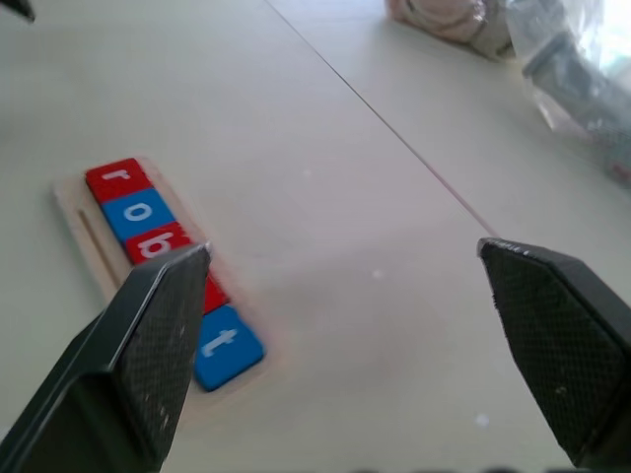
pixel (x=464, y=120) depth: 349 millimetres.
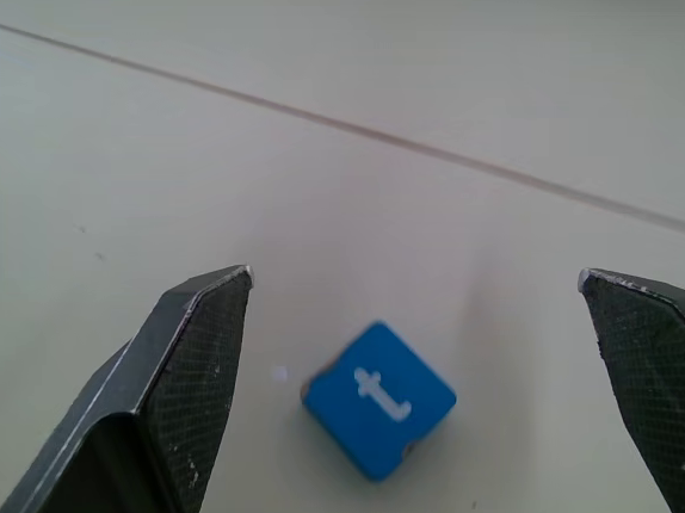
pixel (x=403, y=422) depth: 117 millimetres.
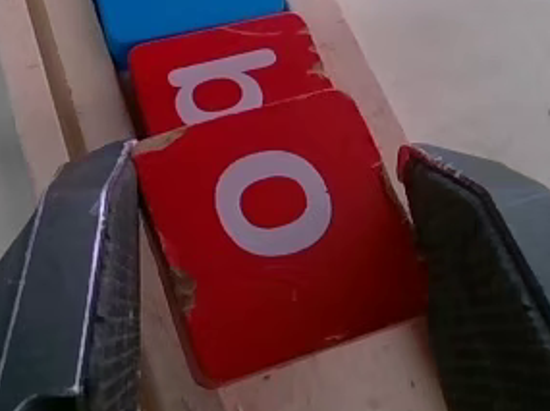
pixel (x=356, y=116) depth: 111 millimetres.
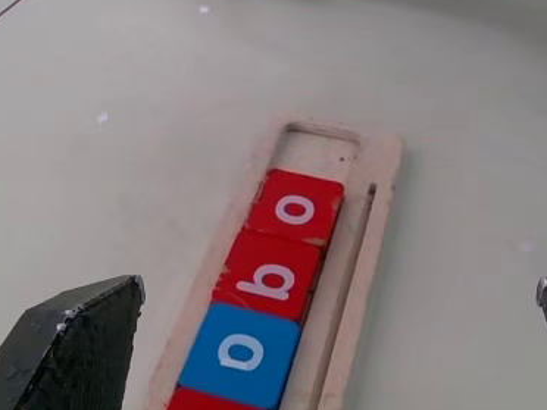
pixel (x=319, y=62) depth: 283 millimetres.
